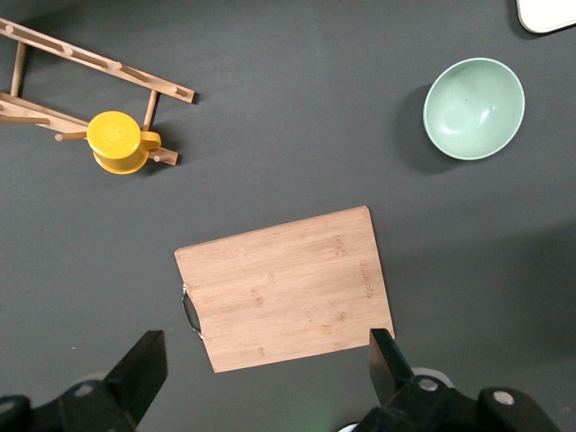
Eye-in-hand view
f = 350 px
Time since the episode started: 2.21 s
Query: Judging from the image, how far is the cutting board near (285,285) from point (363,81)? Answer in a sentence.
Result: The vector from the cutting board near (285,285) to point (363,81) has a length of 0.347 meters.
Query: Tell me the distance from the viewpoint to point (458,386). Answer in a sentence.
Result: Point (458,386) appears at a camera distance of 0.621 meters.
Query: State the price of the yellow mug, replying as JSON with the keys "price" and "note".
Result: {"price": null, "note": "The price can't be told from the photo."}
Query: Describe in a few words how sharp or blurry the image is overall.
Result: Mostly sharp and clear
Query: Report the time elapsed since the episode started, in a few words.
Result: 2.21 s
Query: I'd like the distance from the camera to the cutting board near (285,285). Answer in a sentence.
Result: The range from the camera to the cutting board near (285,285) is 0.588 meters.
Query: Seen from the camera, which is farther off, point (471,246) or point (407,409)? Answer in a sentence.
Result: Comparing point (407,409) and point (471,246), the more distant object is point (471,246).
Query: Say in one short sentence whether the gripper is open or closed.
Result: The gripper is open.
